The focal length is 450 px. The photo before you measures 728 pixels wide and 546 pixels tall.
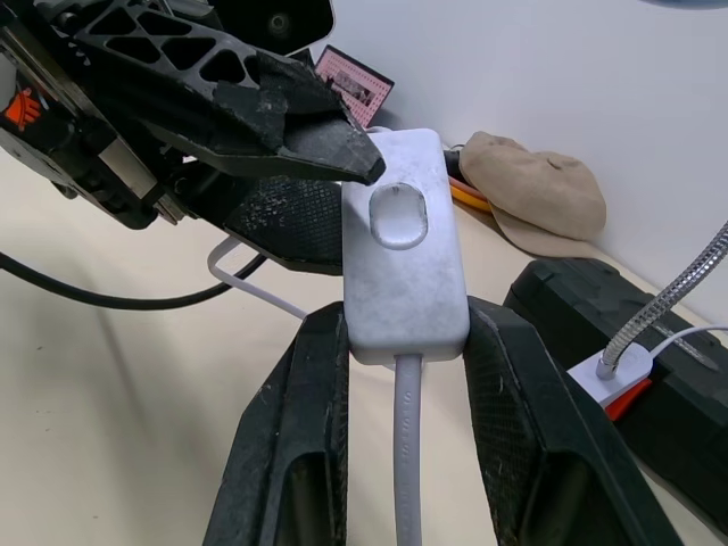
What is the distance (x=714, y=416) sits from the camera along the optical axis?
279 mm

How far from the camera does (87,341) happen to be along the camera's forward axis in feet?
0.79

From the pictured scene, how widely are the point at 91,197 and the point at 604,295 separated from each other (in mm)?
376

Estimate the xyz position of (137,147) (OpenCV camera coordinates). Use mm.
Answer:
(-60, -34, 120)

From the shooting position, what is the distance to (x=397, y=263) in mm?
94

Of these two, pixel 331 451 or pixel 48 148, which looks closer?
pixel 331 451

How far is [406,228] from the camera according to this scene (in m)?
0.10

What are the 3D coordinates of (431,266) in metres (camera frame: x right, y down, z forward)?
(0.015, -0.001, 0.093)

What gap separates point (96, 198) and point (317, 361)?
0.10 meters

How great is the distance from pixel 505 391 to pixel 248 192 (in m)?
0.10

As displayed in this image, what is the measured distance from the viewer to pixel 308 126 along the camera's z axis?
9.1cm

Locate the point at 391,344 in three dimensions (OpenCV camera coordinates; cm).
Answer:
(0.7, 1.4, 8.8)

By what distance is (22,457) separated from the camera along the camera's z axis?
0.19 metres

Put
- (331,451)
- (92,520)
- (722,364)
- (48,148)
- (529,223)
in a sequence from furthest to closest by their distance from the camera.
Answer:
(529,223)
(722,364)
(92,520)
(48,148)
(331,451)

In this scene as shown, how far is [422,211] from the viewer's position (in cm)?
9.8

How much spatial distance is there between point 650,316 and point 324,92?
9.65 inches

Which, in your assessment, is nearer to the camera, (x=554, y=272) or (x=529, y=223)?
(x=554, y=272)

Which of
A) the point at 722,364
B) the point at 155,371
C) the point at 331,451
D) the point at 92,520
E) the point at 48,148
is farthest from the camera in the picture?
the point at 722,364

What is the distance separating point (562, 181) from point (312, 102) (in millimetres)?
610

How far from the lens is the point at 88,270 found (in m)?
0.28

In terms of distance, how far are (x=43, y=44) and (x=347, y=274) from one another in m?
0.08

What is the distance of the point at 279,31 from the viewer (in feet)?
0.49

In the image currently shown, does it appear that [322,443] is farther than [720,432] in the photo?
No
